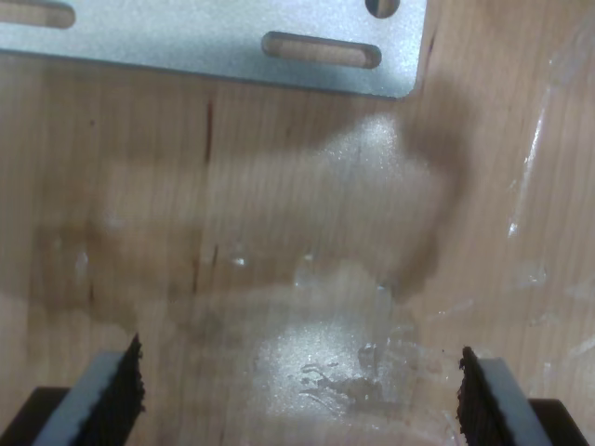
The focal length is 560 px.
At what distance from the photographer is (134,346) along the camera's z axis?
0.153 m

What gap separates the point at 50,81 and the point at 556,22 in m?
0.137

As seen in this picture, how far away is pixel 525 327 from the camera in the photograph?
0.178 metres

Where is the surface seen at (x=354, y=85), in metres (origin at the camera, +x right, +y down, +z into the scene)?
(0.013, -0.036, 0.151)

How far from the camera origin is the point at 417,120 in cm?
16.0

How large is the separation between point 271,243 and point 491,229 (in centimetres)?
6.6

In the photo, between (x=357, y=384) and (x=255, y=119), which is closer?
(x=255, y=119)

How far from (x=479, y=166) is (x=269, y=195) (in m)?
0.062

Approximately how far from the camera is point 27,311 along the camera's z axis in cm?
15.3

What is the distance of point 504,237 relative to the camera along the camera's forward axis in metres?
0.171

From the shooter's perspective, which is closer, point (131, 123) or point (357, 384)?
point (131, 123)

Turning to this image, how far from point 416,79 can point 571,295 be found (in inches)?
3.30

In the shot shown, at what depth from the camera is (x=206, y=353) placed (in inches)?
6.43

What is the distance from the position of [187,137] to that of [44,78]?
3.7 centimetres

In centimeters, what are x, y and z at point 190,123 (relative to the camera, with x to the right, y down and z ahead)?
(-3.0, -2.6, 15.0)

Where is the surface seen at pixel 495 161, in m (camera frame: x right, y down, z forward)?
(0.056, -0.017, 0.166)

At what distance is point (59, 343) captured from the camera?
15.6 centimetres

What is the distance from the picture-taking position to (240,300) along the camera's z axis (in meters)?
0.161

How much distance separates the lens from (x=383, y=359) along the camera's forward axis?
17.2cm
